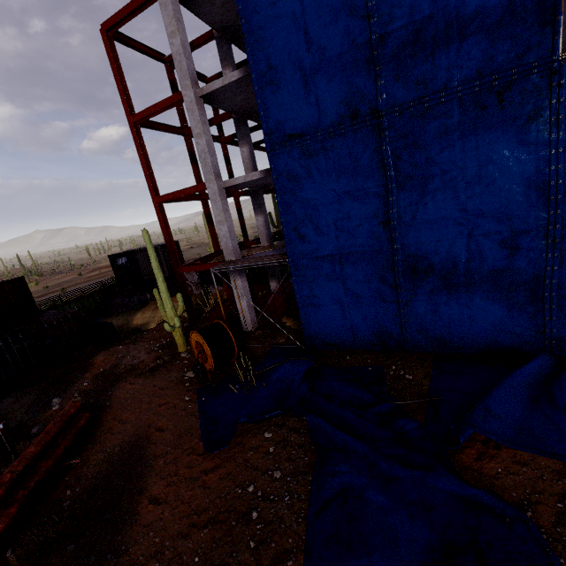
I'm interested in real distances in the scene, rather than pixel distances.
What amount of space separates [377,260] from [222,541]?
8560 mm

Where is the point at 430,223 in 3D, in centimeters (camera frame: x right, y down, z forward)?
(462, -187, 888)

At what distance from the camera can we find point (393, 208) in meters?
9.16

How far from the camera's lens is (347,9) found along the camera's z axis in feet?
26.4

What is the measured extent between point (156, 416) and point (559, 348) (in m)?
13.1

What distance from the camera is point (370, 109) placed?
8.56 metres

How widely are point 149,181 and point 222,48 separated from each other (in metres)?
8.23

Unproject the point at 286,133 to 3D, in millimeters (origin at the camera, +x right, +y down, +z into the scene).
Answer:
(137, -5138, 9758)

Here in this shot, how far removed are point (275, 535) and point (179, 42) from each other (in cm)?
1702

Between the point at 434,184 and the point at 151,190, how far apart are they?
13.6 metres

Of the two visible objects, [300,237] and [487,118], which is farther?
[300,237]

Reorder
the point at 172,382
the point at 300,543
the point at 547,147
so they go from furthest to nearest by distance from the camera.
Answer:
the point at 172,382 > the point at 547,147 > the point at 300,543

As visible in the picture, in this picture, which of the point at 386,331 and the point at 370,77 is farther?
the point at 386,331

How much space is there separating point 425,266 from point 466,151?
347cm

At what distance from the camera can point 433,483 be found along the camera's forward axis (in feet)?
18.6

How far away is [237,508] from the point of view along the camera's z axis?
20.2 ft

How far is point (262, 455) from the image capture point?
735cm

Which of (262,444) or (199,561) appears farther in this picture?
(262,444)

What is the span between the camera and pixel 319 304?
37.1 feet

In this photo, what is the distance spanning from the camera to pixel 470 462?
6062 millimetres

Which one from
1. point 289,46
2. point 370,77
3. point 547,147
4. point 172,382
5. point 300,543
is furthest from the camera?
point 172,382

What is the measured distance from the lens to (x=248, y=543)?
5.45 m

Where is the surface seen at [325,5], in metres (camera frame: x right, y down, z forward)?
(1.22, -8.05, 8.22)
